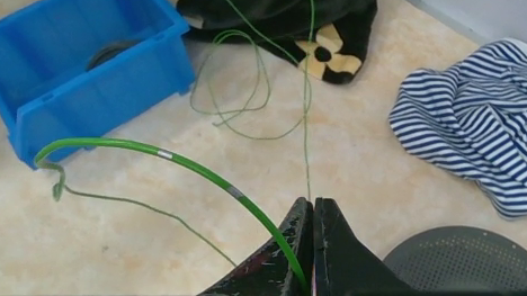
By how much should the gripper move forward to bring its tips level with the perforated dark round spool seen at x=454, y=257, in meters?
0.139

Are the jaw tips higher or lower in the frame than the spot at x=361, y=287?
higher

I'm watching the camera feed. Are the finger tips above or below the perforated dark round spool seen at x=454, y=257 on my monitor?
above

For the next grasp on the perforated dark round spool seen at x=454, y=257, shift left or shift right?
right

